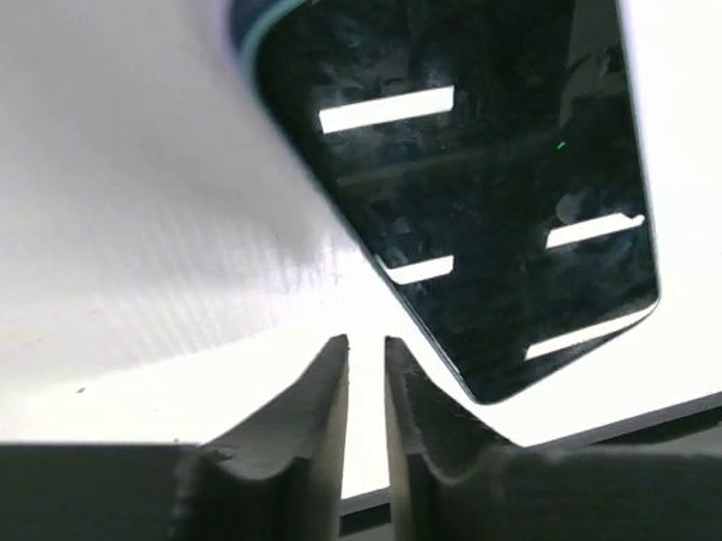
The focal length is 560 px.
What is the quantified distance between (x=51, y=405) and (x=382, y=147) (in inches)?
5.09

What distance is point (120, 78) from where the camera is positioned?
109 millimetres

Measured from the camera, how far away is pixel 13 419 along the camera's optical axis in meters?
0.166

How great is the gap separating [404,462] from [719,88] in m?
0.141

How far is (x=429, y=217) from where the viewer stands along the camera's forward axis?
0.433 feet

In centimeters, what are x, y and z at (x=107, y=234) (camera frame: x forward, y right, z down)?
(13.2, -6.1, -0.8)

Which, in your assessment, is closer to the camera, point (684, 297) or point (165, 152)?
point (165, 152)

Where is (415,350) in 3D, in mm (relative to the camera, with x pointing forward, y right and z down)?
(195, 18, 28)

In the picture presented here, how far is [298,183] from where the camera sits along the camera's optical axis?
0.136 m

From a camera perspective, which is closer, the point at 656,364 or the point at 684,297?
the point at 684,297

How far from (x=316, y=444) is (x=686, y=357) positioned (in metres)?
0.234

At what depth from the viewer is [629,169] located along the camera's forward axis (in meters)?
0.141

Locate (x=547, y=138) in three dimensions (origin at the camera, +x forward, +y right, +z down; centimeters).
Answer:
(12.6, 4.2, -3.0)

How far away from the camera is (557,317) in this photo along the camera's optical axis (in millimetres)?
172

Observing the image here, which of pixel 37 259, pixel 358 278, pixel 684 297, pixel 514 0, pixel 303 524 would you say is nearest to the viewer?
pixel 303 524

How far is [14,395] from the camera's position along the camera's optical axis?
16.0cm

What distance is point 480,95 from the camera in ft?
0.374

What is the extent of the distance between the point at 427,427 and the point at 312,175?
0.191 feet

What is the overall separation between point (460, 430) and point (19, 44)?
0.336 feet

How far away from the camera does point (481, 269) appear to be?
0.148m

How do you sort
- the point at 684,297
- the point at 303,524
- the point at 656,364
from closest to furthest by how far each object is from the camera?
the point at 303,524 → the point at 684,297 → the point at 656,364

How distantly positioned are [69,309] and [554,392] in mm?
192

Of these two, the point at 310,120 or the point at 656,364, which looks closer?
the point at 310,120
